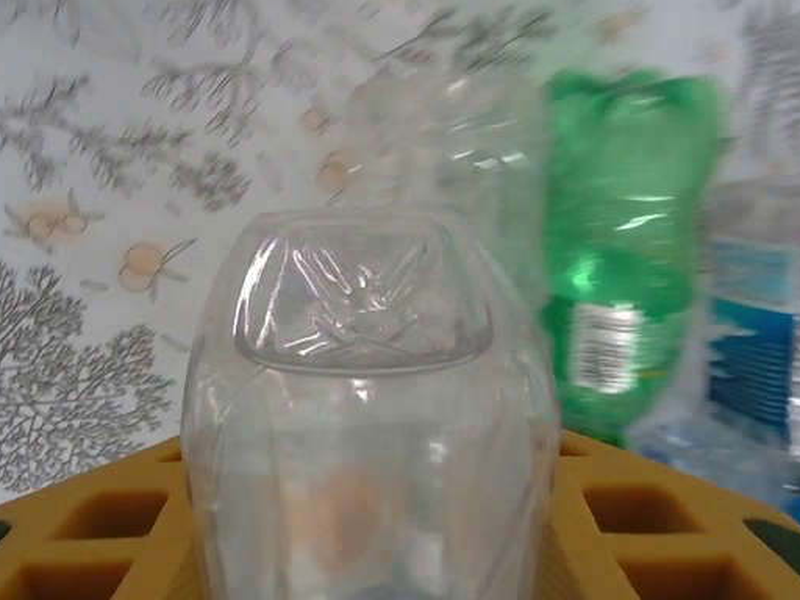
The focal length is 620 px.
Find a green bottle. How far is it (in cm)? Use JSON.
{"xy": [636, 139], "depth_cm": 18.4}
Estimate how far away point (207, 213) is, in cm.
19.6
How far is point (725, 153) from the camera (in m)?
0.29
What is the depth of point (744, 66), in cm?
28.3
